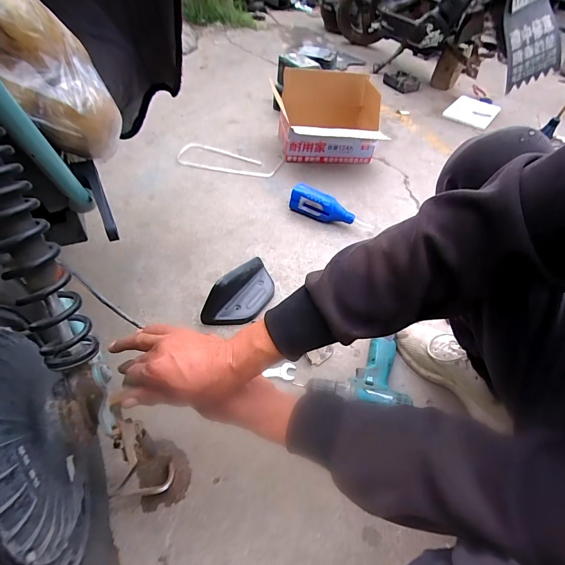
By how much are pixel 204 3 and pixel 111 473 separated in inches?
102.96

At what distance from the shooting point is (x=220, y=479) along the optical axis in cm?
50.8

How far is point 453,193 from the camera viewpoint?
276 millimetres

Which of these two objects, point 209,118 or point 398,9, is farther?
point 398,9

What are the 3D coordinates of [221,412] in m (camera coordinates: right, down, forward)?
(-0.066, 0.141, 0.351)

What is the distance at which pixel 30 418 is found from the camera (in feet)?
0.958

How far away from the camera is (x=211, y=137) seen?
47.29 inches

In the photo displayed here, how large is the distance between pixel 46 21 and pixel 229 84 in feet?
4.346

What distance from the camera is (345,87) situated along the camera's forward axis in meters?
1.123

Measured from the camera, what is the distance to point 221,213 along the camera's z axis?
3.046ft

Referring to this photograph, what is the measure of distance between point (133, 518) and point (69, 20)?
888 mm

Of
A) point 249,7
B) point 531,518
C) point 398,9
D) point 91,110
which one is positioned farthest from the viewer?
point 249,7

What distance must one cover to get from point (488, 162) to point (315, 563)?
1.881 ft

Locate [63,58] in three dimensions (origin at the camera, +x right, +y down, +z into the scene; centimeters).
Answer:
(-25.4, -26.1, 37.8)

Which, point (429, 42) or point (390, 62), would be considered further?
point (390, 62)

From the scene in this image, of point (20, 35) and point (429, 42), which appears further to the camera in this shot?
point (429, 42)

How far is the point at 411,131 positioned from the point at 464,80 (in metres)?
0.650

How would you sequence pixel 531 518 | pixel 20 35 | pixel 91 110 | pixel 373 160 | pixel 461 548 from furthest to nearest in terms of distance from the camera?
pixel 373 160, pixel 91 110, pixel 20 35, pixel 461 548, pixel 531 518

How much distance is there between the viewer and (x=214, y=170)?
1054mm

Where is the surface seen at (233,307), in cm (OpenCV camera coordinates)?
(-10.7, 5.4, 70.2)

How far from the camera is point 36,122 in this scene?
0.385 m

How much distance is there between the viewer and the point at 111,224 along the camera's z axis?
0.446m

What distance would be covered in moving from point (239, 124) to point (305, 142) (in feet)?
1.171
